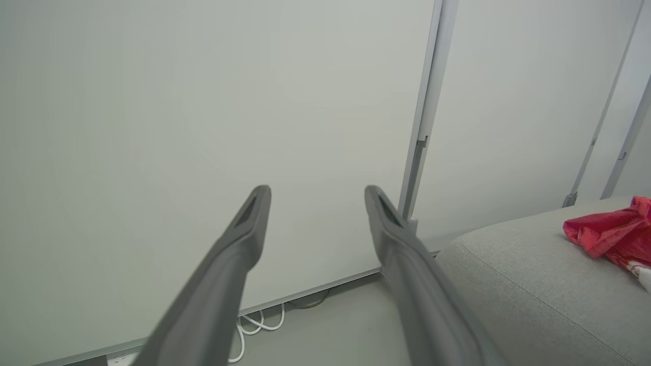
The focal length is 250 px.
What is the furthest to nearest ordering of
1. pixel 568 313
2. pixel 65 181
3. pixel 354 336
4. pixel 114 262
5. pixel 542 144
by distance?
1. pixel 542 144
2. pixel 354 336
3. pixel 114 262
4. pixel 65 181
5. pixel 568 313

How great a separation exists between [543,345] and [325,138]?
50.8cm

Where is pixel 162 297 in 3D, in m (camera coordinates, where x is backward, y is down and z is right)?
(-0.517, 0.260, -0.342)

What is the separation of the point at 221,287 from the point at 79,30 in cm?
48.6

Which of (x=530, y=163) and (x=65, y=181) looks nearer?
(x=65, y=181)

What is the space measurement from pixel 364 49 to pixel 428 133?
0.308 meters

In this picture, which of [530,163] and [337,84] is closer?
[337,84]

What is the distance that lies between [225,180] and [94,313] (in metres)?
0.369

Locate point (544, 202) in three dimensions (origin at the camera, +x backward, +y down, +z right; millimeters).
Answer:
(-1190, 136, 1096)

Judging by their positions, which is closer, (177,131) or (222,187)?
(177,131)

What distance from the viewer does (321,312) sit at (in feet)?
2.360

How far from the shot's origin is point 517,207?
1.080m

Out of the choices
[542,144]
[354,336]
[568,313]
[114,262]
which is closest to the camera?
[568,313]

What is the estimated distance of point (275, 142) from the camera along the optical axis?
0.518 m

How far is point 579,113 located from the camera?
3.447 ft

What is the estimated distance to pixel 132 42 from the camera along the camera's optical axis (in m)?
0.369

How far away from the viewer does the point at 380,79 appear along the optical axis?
57.7 centimetres

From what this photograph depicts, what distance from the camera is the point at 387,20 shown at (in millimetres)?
537

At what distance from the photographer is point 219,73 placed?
1.425ft

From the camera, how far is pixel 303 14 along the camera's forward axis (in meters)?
0.461

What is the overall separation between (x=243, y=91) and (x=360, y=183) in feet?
1.176

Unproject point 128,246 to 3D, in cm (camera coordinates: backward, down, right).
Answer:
(-45.7, 13.5, -36.7)

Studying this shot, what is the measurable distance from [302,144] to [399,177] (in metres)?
0.315
